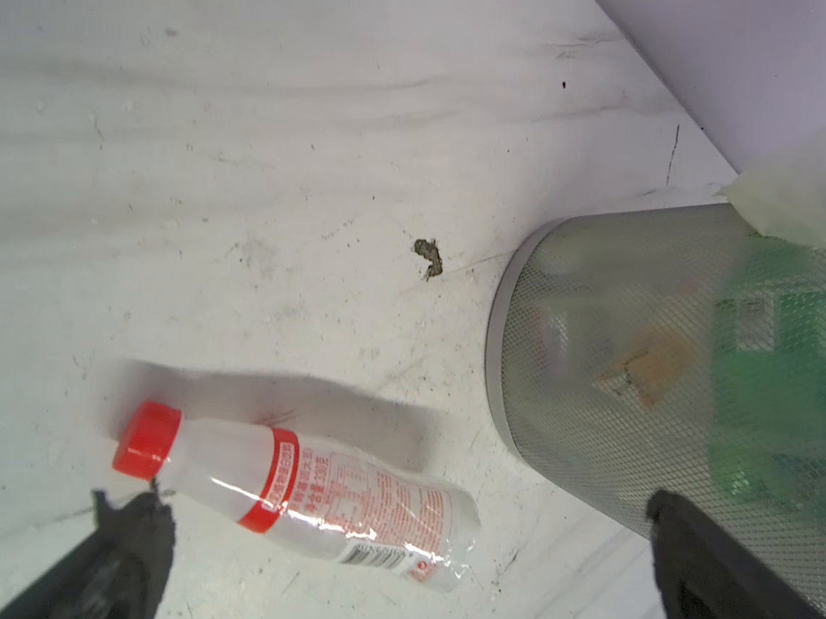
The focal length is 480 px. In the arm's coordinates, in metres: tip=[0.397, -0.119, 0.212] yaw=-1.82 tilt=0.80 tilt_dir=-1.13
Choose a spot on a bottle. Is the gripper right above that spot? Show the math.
Bottle: pixel (305, 492)
Where the gripper would land: (182, 358)
Offset right in the picture ≈ 0.044 m
Offset up in the picture ≈ -0.060 m
Picture right, in the arm's axes = (cos(yaw), sin(yaw)) = (cos(-1.82), sin(-1.82)) = (-0.247, -0.969)
Picture up, in the arm's axes = (-sin(yaw), cos(yaw)) = (0.969, -0.247)
Move = offset right × picture right + offset up × picture up = 0.044 × (-0.247, -0.969) + (-0.060) × (0.969, -0.247) = (-0.069, -0.028) m
Goal = tip + move = (0.397, -0.119) + (-0.069, -0.028) = (0.328, -0.147) m
Length of the move = √((-0.069)² + (-0.028)²) = 0.074 m
Lined up (within 0.02 m)? 0.074 ≥ 0.02, so no
